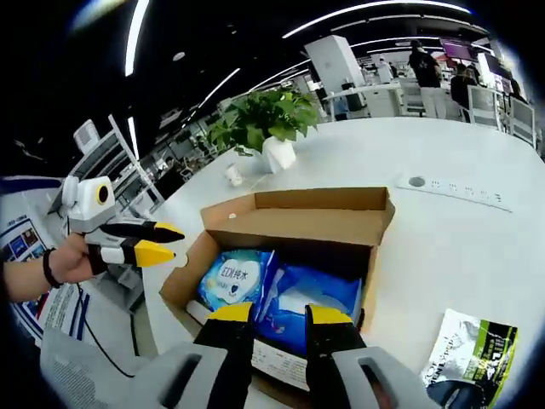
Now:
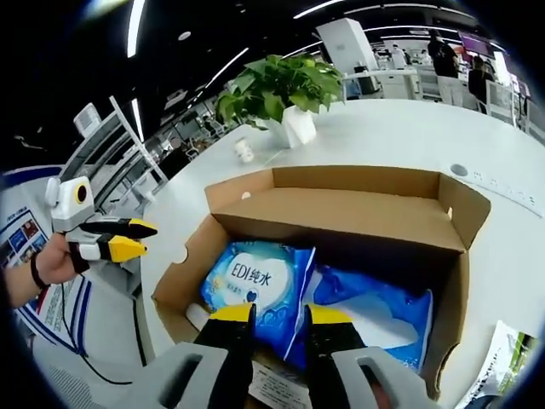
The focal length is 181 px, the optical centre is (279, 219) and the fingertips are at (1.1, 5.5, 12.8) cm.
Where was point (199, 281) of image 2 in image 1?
[196, 282]
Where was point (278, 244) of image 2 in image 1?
[253, 250]
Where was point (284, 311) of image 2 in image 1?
[257, 296]
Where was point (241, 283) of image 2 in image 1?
[228, 280]
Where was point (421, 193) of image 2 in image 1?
[369, 206]
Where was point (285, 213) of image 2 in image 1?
[261, 228]
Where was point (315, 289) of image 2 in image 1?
[278, 280]
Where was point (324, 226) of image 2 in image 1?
[289, 235]
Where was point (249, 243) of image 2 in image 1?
[234, 251]
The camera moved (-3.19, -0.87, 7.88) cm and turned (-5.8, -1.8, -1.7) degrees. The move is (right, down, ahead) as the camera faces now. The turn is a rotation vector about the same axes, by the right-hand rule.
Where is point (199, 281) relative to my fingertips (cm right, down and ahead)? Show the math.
In image 1: (196, 282)
Lens distortion: too large to triangulate
Depth by eye ≈ 23.5 cm
Right of the camera ≈ -11.7 cm
Down from the camera ≈ 9.1 cm
Offset = (right, down, depth) − fingertips = (-11.7, 9.1, 23.5) − (1.1, 5.5, 12.8) = (-12.8, 3.6, 10.7) cm
Would closing now pinch that exact spot? no
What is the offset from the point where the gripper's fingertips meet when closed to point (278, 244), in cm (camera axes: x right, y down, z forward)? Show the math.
In image 1: (253, 250)
Lens distortion: small
Corrected for the turn = (253, 250) rotated by (5.8, 1.8, 1.7) degrees = (258, 231)
Shift in x = 258 − 278 = -20 px
Pixels from centre = 258 − 279 = -21 px
Depth = (focal length × move right − pixels from centre × move ahead) ÷ shift = (181 × (-3.19) − (-21) × 7.88) ÷ (-20) = (-577.39 − (-165.48)) ÷ (-20) = -411.91 ÷ (-20) = 20.6 cm
Right of the camera = (x − centre x) × depth ÷ focal length = (278 − 279) × 20.6 ÷ 181 = -0.1 cm
Down from the camera = (y − centre y) × depth ÷ focal length = (244 − 219) × 20.6 ÷ 181 = 2.8 cm
Offset = (right, down, depth) − fingertips = (-0.1, 2.8, 20.6) − (1.1, 5.5, 12.8) = (-1.2, -2.7, 7.8) cm
Would closing now pinch that exact spot? no
